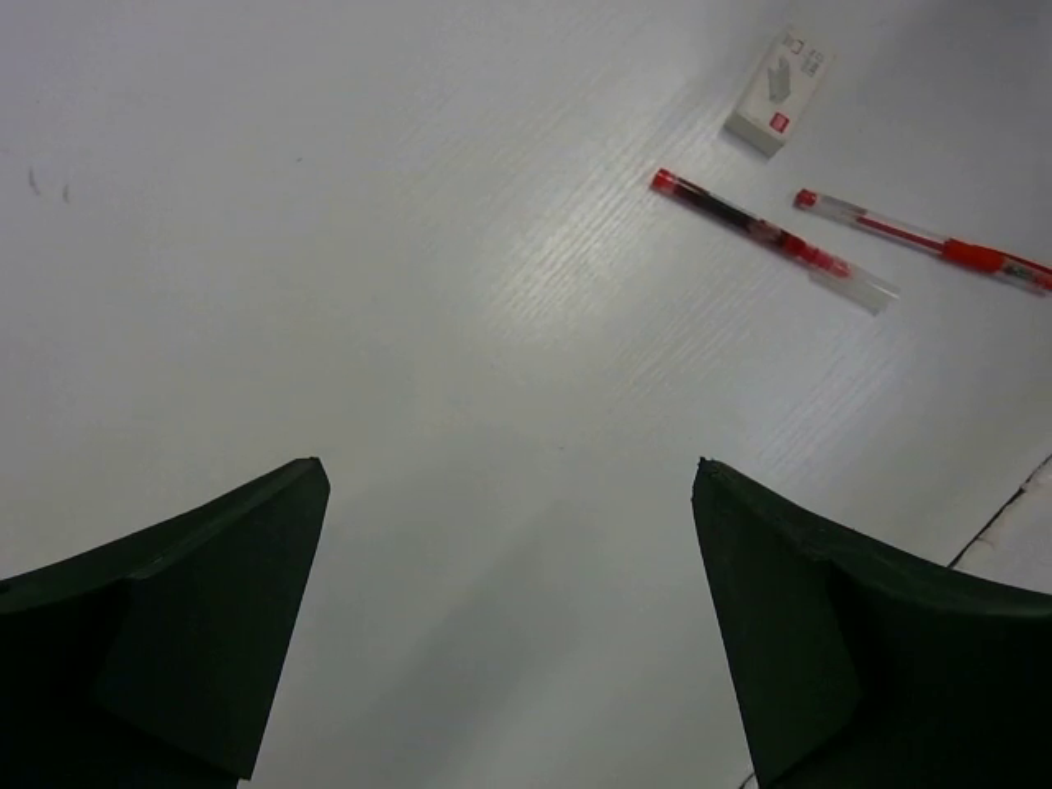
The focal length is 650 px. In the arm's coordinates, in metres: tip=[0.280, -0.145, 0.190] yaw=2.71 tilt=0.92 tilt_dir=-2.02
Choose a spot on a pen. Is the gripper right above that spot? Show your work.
Pen: at (830, 270)
Spot straight below the gripper: (511, 447)
Error right in the image: about 0.169 m
Error up in the image: about 0.091 m
Image right, in the arm's axes = (cos(yaw), sin(yaw)) = (cos(2.71), sin(2.71)) = (-0.908, 0.418)
Image up, in the arm's axes = (-sin(yaw), cos(yaw)) = (-0.418, -0.908)
Move = error right * image right + error up * image up = 0.169 * (-0.908, 0.418) + 0.091 * (-0.418, -0.908) = (-0.191, -0.012) m
Goal = tip + move = (0.280, -0.145) + (-0.191, -0.012) = (0.089, -0.157) m
Length of the move = sqrt((-0.191)^2 + (-0.012)^2) = 0.191 m
Lined up (within 0.02 m)? 0.191 >= 0.02, so no
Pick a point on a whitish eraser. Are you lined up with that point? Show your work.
Whitish eraser: at (765, 119)
Spot straight below the gripper: (511, 447)
Error right in the image: about 0.129 m
Error up in the image: about 0.164 m
Image right, in the arm's axes = (cos(yaw), sin(yaw)) = (cos(2.71), sin(2.71)) = (-0.908, 0.418)
Image up, in the arm's axes = (-sin(yaw), cos(yaw)) = (-0.418, -0.908)
Move = error right * image right + error up * image up = 0.129 * (-0.908, 0.418) + 0.164 * (-0.418, -0.908) = (-0.186, -0.095) m
Goal = tip + move = (0.280, -0.145) + (-0.186, -0.095) = (0.094, -0.240) m
Length of the move = sqrt((-0.186)^2 + (-0.095)^2) = 0.209 m
Lined up (within 0.02 m)? 0.209 >= 0.02, so no
